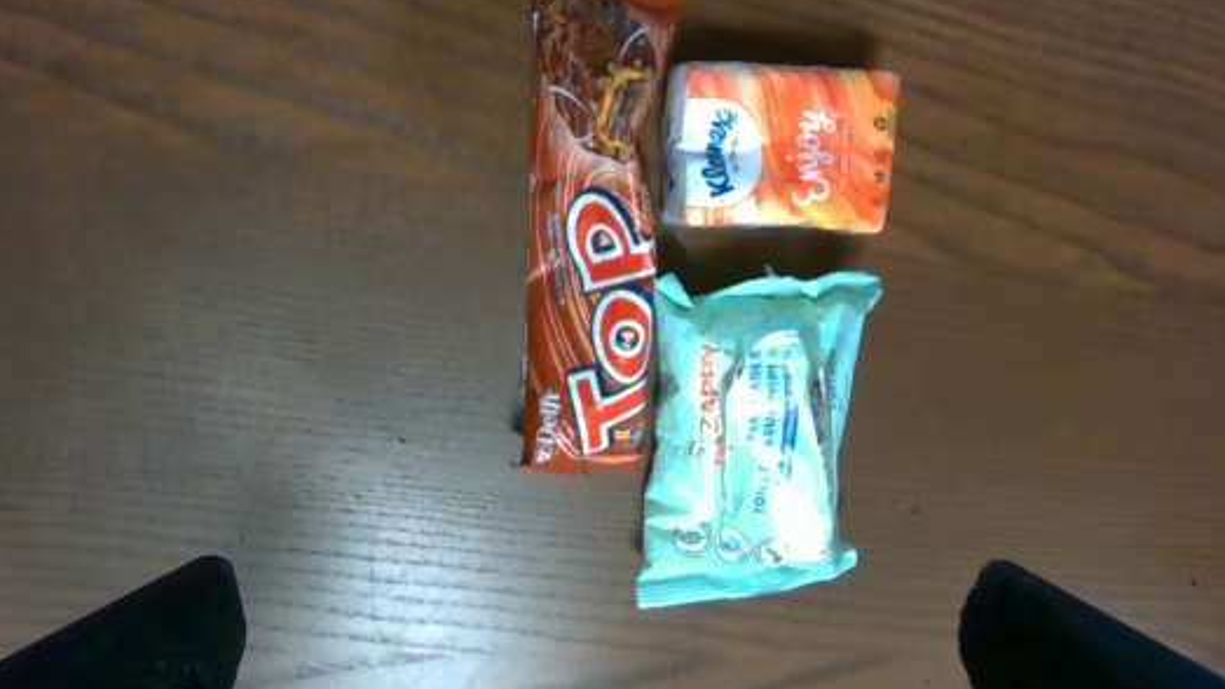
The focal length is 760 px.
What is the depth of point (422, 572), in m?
0.287
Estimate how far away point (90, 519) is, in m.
0.257
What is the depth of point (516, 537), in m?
0.291
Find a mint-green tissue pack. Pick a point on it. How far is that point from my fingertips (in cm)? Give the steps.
Where the fingertips would meet: pixel (589, 604), depth ≈ 9.5 cm
Mint-green tissue pack: pixel (757, 340), depth ≈ 25.5 cm
Forward = object depth − fingertip depth = 25.5 − 9.5 = 16.0 cm
Right of the fingertips ≈ 5.5 cm
Down from the fingertips ≈ -3.2 cm
Total distance = √(forward² + right² + down²) = √(16.0² + 5.5² + (-3.2)²) = 17.2 cm
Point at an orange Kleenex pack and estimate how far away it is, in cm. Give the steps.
Pixel: (776, 130)
Edges: (666, 141), (893, 153)
Apparent size = √((893 − 666)² + (153 − 141)²) = 227 px
Physical size ≈ 7.5 cm
Distance from the camera = focal length × physical size ÷ apparent size = 760 × 7.5 ÷ 227 = 25.1 cm
